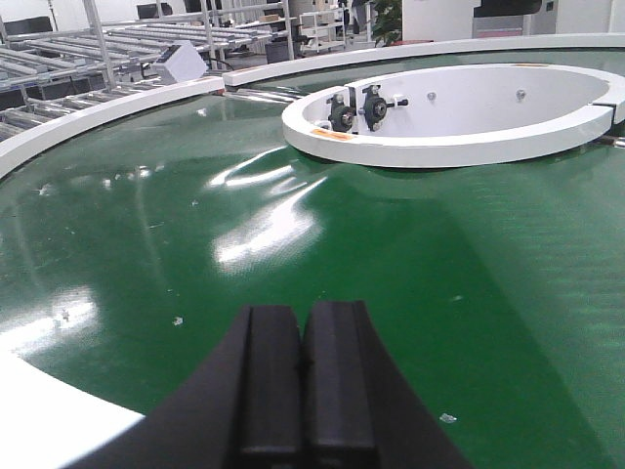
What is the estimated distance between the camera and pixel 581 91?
90.3 cm

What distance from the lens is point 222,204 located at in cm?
61.6

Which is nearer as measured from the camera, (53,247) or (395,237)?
(395,237)

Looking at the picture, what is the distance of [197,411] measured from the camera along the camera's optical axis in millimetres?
80

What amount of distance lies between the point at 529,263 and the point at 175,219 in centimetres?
39.5

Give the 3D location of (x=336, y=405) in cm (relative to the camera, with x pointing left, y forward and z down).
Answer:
(-0.6, 8.4, 3.3)

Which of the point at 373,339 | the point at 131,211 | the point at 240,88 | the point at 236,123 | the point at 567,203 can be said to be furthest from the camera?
the point at 240,88

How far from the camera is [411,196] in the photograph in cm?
57.2

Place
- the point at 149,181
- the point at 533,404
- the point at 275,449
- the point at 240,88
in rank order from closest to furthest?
the point at 275,449
the point at 533,404
the point at 149,181
the point at 240,88

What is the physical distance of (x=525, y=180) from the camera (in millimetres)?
581

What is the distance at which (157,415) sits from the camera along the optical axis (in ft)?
0.263

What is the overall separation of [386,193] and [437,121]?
0.631m

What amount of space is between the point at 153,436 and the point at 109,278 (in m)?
0.436

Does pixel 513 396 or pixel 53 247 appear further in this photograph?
pixel 53 247

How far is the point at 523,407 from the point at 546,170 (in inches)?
15.66

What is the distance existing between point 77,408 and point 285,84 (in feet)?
4.063

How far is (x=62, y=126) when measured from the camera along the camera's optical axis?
1.028m

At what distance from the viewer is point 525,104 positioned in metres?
1.045

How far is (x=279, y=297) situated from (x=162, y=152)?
55.2 cm

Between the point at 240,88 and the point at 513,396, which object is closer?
the point at 513,396

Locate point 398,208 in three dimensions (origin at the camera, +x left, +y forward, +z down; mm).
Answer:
(-108, 547, -5)

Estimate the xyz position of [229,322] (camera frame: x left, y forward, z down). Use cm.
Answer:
(6.1, 39.3, 9.0)

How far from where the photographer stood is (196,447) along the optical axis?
0.071 meters
